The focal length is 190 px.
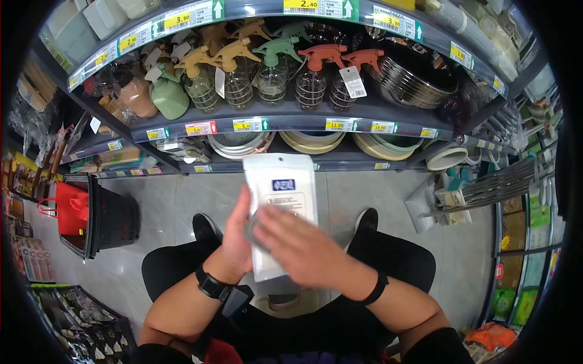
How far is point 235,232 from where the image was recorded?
0.263 metres

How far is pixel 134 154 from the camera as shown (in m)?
0.739

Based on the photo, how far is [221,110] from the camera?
1.551 ft

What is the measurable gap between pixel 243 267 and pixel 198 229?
65.7 centimetres

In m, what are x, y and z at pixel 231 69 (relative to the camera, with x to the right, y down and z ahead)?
(-0.118, -0.225, 0.340)

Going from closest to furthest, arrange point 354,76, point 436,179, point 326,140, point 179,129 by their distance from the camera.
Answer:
point 354,76
point 179,129
point 326,140
point 436,179

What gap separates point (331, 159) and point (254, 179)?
614 mm

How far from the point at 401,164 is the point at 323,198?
0.473 meters

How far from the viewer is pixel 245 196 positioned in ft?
0.930

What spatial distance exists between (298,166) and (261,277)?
0.208 metres

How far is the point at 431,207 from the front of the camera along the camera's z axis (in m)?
0.812

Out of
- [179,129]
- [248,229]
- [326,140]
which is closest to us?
[248,229]

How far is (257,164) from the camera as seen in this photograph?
0.306 metres

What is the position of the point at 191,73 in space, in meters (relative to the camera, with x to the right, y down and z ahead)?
(-0.215, -0.229, 0.338)

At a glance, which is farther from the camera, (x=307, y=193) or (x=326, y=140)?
(x=326, y=140)

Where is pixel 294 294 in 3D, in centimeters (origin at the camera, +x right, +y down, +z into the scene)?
(4.3, 66.7, 87.7)

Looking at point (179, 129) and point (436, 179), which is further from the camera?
point (436, 179)

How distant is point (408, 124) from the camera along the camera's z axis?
1.586 ft

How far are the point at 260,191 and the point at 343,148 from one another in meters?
0.595

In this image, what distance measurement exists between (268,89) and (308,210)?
341 mm

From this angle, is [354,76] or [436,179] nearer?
[354,76]

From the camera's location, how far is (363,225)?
0.819 metres

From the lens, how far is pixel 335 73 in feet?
1.292
